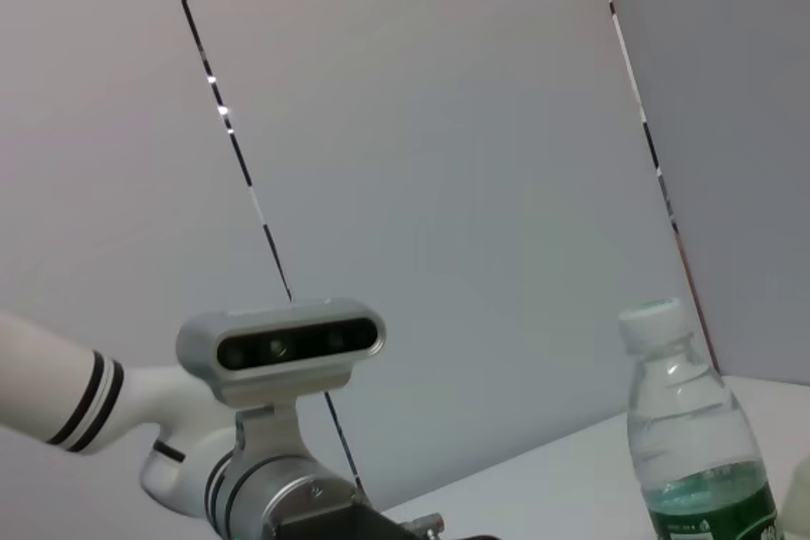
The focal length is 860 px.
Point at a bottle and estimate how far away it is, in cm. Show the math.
Location: (700, 470)
Edge pixels: (646, 501), (761, 463)
Span in pixels = sqrt((761 - 646)^2 + (501 - 463)^2) = 121 px
True span ≈ 5.7 cm
Distance = focal length * true span / span in pixels = 860 * 5.7 / 121 = 40.5 cm
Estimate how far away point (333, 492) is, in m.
0.39
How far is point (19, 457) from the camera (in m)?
0.77
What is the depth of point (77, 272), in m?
0.78
